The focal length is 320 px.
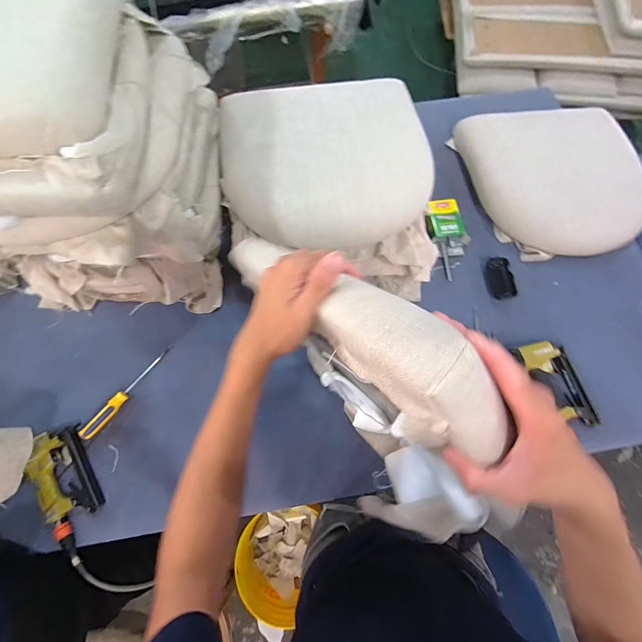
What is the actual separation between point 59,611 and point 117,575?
0.111 m

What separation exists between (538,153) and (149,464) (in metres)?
1.185

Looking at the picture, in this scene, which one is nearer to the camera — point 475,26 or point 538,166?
point 538,166

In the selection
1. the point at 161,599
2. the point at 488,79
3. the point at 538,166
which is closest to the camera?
the point at 161,599

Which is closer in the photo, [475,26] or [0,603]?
[0,603]

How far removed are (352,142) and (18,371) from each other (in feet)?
3.033

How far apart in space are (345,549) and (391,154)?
697 millimetres

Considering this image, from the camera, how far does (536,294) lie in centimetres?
77.3

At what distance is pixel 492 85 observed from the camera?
1.747m

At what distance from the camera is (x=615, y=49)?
1693 millimetres

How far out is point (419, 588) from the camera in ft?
1.392

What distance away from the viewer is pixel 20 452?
52.2cm

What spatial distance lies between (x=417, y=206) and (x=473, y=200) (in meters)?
0.349

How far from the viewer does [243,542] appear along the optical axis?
1015 mm

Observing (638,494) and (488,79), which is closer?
(638,494)

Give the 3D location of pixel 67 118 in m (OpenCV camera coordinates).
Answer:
(-0.305, -0.243, 0.381)

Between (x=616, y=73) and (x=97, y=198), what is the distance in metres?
2.552

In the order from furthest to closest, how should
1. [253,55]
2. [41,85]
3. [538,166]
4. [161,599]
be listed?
[253,55] > [538,166] > [41,85] > [161,599]

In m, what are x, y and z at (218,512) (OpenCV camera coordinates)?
(-0.100, 0.186, 0.308)

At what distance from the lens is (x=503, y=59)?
1.653 metres

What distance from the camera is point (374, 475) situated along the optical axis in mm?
616

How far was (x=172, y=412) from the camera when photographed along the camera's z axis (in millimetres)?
717

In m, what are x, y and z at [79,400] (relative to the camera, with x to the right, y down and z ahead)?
(-0.559, 0.184, 0.735)
